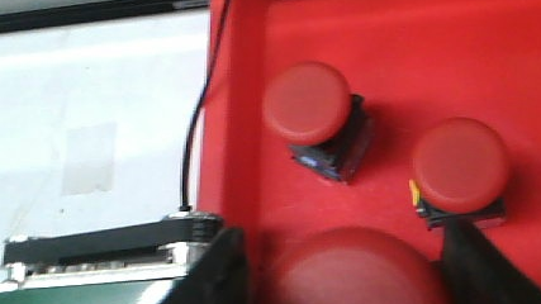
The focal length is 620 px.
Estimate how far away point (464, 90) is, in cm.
33.3
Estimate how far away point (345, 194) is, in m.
0.325
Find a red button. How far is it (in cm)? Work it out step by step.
Location: (461, 165)
Edge pixels: (420, 187), (502, 143)
Apparent size = √((502 − 420)² + (187 − 143)²) = 93 px
Real size ≈ 3.6 cm
Depth = focal length × real size / apparent size = 620 × 3.6 / 93 = 24.0 cm
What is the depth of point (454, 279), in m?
0.101
